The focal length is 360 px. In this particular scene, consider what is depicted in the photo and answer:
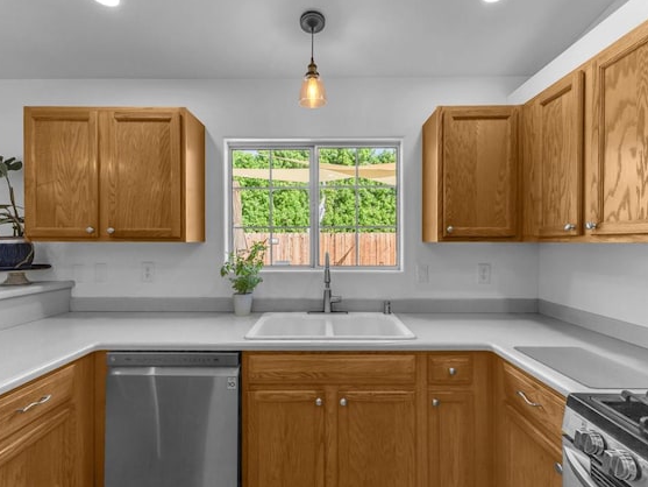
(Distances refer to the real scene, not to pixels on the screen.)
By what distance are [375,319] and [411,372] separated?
22.1 inches

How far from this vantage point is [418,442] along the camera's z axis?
1.69 metres

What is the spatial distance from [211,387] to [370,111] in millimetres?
1871

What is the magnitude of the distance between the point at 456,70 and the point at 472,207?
3.14ft

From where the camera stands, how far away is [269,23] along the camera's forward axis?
6.65 ft

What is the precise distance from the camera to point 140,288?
93.3 inches

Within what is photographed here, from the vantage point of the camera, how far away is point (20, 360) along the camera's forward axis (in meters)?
1.40

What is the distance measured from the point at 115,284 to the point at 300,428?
61.0 inches

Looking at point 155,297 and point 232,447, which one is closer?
point 232,447

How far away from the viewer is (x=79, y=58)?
2.22 meters

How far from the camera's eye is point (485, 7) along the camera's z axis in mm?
1956

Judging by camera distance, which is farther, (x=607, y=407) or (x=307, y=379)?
(x=307, y=379)

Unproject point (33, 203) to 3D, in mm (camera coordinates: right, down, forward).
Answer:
(-1605, -221, 1986)

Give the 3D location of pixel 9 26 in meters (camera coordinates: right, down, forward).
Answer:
(-1.77, -1.22, 2.03)

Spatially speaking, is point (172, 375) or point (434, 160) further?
point (434, 160)

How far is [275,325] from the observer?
7.22 feet

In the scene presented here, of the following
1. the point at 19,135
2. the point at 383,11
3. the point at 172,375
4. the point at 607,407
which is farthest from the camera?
the point at 19,135

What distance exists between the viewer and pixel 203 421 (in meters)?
1.64

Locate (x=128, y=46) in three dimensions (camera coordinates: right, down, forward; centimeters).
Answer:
(-116, -117, 214)

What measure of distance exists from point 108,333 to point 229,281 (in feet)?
2.50

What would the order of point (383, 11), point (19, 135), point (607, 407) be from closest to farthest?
point (607, 407)
point (383, 11)
point (19, 135)

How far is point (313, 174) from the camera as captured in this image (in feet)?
8.10

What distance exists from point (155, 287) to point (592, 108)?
2509 mm
